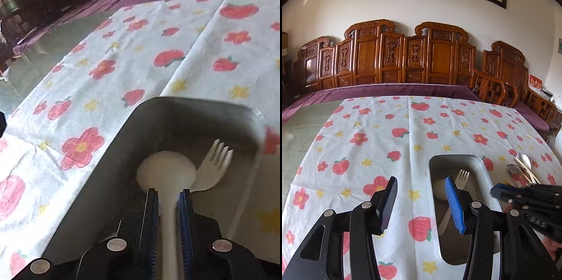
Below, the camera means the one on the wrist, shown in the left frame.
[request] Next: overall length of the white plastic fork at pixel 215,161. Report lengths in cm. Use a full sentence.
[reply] Along its longest axis, the white plastic fork at pixel 215,161 measures 4.8 cm.
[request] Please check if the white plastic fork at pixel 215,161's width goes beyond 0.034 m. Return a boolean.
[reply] False
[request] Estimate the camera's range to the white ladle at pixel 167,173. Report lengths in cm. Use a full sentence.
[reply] The camera sees the white ladle at pixel 167,173 at a depth of 22.5 cm.
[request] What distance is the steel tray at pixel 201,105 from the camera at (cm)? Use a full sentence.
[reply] The steel tray at pixel 201,105 sits 21.8 cm from the camera.
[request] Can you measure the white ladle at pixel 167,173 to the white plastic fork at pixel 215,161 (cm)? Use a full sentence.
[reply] The distance from the white ladle at pixel 167,173 to the white plastic fork at pixel 215,161 is 4.5 cm.
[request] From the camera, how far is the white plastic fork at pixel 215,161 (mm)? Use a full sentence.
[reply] The camera is separated from the white plastic fork at pixel 215,161 by 222 mm.
